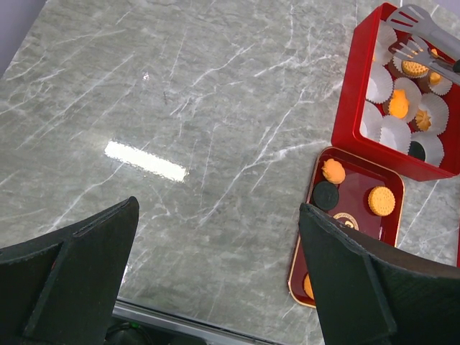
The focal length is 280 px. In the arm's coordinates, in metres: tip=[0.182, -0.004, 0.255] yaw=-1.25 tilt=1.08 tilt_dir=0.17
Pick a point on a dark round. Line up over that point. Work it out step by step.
Dark round: pixel (325, 190)
Going straight down, the gripper lands at: (175, 217)
Offset right in the image ≈ 0.220 m
Offset up in the image ≈ 0.045 m
Image right, in the arm's axes = (cos(yaw), sin(yaw)) = (cos(-1.25), sin(-1.25)) = (0.315, -0.949)
Image up, in the arm's axes = (-sin(yaw), cos(yaw)) = (0.949, 0.315)
Move = offset right × image right + offset up × image up = 0.220 × (0.315, -0.949) + 0.045 × (0.949, 0.315) = (0.112, -0.195) m
Goal = tip + move = (0.182, -0.004) + (0.112, -0.195) = (0.294, -0.199) m
Distance to move = √(0.112² + (-0.195)²) = 0.225 m
Lined up already (within 0.02 m)? 0.225 ≥ 0.02, so no
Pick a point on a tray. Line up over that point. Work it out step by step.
Tray: pixel (366, 175)
Going straight down, the gripper lands at: (175, 217)
Offset right in the image ≈ 0.310 m
Offset up in the image ≈ 0.075 m
Image right, in the arm's axes = (cos(yaw), sin(yaw)) = (cos(-1.25), sin(-1.25)) = (0.315, -0.949)
Image up, in the arm's axes = (-sin(yaw), cos(yaw)) = (0.949, 0.315)
Move = offset right × image right + offset up × image up = 0.310 × (0.315, -0.949) + 0.075 × (0.949, 0.315) = (0.169, -0.271) m
Goal = tip + move = (0.182, -0.004) + (0.169, -0.271) = (0.351, -0.275) m
Distance to move = √(0.169² + (-0.271)²) = 0.319 m
Lined up already (within 0.02 m)? 0.319 ≥ 0.02, so no
